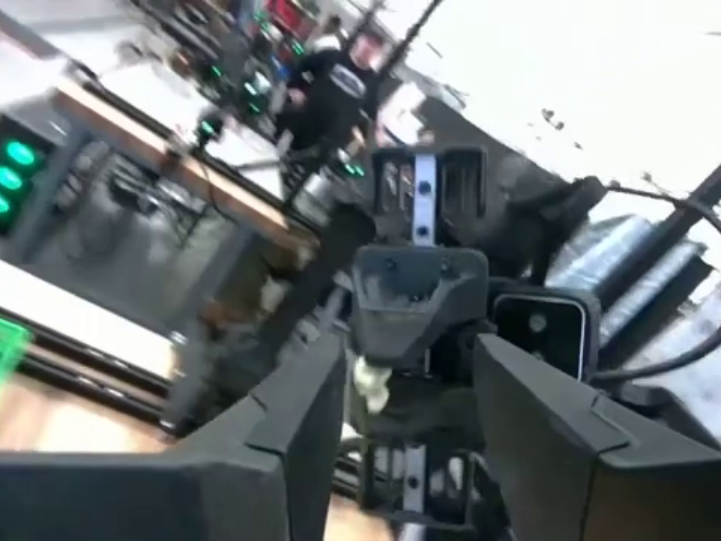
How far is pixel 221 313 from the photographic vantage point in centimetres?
200.5

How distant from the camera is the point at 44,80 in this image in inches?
131.35

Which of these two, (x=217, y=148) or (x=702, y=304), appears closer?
(x=217, y=148)

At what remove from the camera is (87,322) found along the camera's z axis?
0.732 meters

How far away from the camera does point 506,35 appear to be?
13.638 feet

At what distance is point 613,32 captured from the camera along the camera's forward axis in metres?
3.507

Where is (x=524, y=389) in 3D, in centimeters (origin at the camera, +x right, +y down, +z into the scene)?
(2.7, 1.9, 7.8)

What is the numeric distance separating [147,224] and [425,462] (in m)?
2.740

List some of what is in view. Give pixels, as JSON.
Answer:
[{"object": "pale trinket", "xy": [371, 382]}]

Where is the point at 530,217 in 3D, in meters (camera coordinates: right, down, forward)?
(0.097, -0.030, 0.275)

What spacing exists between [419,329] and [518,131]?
4.683 meters

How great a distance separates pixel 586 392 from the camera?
0.247ft

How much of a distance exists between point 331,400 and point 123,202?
267.2cm

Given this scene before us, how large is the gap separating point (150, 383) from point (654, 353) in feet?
7.443

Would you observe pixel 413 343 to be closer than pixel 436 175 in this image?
Yes

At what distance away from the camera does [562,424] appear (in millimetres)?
67

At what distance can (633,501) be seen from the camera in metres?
0.053

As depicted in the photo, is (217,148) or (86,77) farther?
(217,148)
